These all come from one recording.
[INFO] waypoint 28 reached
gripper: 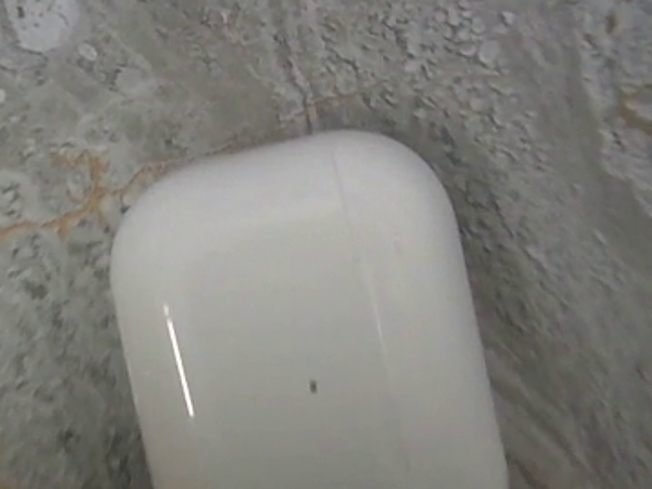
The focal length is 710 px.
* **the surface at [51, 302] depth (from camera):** 9.9 centimeters
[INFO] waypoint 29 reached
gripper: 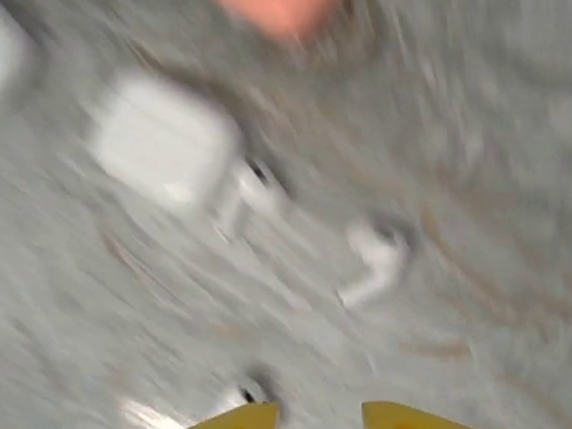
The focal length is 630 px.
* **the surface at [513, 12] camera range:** 21.5 centimeters
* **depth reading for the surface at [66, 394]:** 26.5 centimeters
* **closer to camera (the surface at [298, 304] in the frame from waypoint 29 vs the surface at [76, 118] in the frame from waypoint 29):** The surface at [298, 304] in the frame from waypoint 29
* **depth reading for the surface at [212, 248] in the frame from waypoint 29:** 24.8 centimeters
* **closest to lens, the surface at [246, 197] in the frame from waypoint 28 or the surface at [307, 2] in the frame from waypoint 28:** The surface at [246, 197] in the frame from waypoint 28
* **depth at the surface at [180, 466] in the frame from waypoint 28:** 8.3 centimeters
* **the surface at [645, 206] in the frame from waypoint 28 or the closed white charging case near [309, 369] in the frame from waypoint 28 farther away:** The surface at [645, 206] in the frame from waypoint 28
